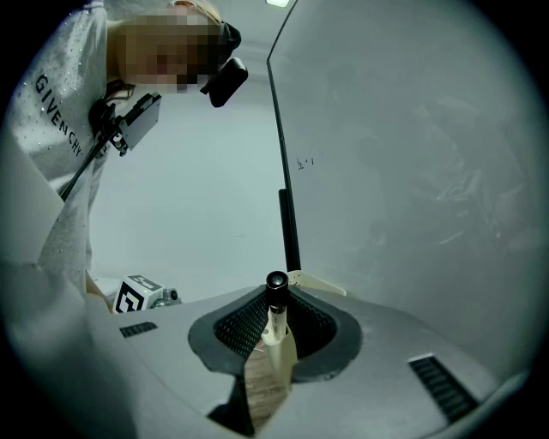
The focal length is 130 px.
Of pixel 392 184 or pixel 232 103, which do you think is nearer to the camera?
pixel 392 184

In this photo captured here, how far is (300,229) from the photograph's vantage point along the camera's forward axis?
24.6 cm

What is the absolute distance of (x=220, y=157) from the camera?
0.699m

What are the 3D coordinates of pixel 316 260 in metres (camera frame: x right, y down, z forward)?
(0.066, 0.071, 0.208)

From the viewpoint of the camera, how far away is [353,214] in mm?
135

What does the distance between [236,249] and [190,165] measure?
546 millimetres

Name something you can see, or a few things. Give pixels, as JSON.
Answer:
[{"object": "white whiteboard marker", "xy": [275, 319]}]

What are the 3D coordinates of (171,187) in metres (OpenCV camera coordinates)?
(-0.575, -0.170, 0.575)

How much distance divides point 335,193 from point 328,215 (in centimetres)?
3.3

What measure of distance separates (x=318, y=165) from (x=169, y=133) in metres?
0.914

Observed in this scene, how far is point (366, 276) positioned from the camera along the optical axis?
0.395 ft

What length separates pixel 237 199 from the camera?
2.395 feet

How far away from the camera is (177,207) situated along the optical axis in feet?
1.936

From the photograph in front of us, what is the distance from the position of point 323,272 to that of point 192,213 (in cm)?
69.3

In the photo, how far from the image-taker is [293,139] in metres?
0.231

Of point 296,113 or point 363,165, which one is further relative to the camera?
point 296,113

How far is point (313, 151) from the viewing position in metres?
0.184

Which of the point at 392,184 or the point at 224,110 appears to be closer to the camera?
the point at 392,184
